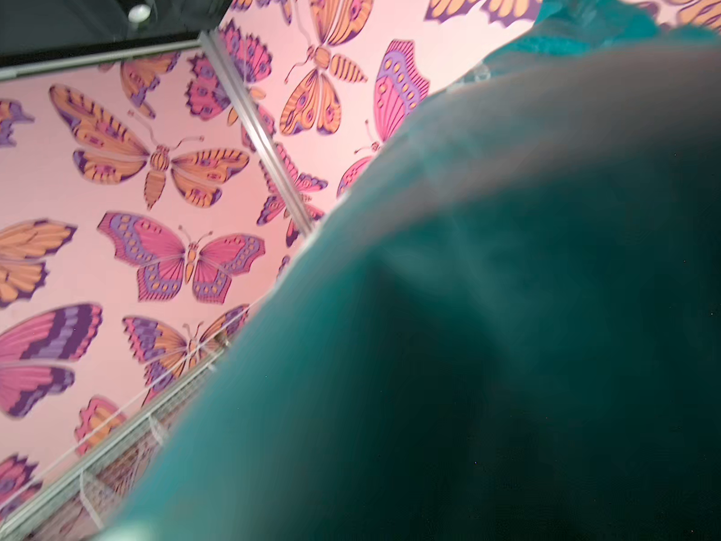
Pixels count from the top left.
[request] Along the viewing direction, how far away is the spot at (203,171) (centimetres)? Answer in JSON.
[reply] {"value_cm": 67.5}
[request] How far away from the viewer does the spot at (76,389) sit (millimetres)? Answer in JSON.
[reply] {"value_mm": 542}
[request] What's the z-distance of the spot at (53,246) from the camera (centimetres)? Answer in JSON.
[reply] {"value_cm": 53.1}
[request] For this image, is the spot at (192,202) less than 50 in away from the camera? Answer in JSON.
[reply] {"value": true}
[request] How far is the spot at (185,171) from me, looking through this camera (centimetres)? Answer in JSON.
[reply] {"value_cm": 65.5}
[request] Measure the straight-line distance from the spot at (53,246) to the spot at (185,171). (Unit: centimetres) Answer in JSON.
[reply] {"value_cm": 25.0}
